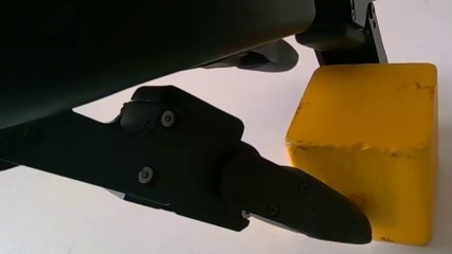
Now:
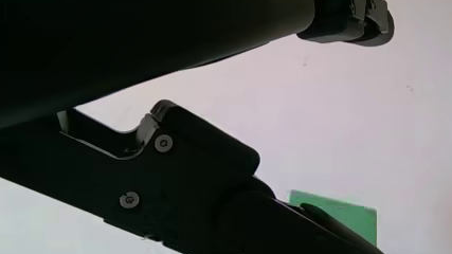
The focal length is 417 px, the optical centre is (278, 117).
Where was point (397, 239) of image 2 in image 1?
out of view
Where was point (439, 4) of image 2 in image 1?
out of view
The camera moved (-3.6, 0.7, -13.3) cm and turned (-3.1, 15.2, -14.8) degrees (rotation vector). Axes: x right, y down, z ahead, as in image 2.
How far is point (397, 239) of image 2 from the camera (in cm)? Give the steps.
In image 1: out of view, so can't triangulate
Estimated depth: about 28.1 cm
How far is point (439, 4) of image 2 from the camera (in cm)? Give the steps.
In image 1: out of view, so can't triangulate
Estimated depth: about 54.6 cm
